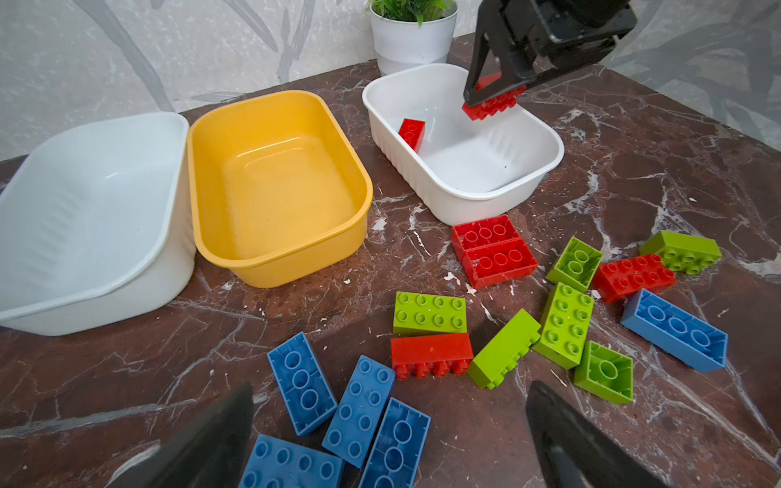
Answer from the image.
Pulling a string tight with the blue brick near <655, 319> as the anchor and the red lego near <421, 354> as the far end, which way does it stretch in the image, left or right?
left
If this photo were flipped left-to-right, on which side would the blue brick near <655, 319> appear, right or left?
left
